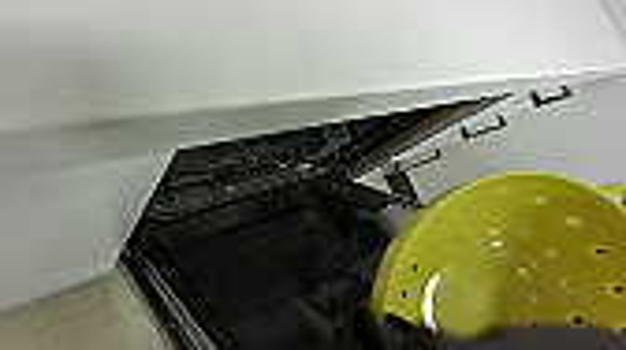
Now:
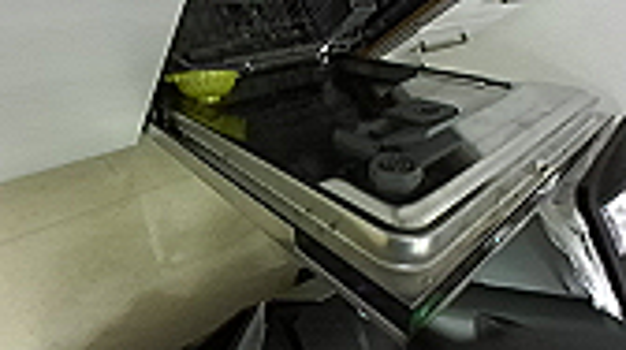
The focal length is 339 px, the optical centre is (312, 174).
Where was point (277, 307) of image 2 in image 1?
out of view
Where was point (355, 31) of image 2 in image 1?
[332, 157]
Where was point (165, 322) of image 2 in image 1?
out of view
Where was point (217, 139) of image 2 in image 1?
[179, 306]
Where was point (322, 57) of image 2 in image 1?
[301, 179]
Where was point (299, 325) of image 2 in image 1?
out of view
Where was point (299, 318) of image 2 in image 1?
out of view
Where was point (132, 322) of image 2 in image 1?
out of view
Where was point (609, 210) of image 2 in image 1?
out of view
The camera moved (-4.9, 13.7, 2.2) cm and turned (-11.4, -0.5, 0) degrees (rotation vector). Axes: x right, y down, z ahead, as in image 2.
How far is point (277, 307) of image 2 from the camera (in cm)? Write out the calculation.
In image 1: out of view, so can't triangulate
Depth ≈ 76.7 cm
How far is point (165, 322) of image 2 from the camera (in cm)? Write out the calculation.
In image 1: out of view, so can't triangulate
Depth ≈ 83.2 cm
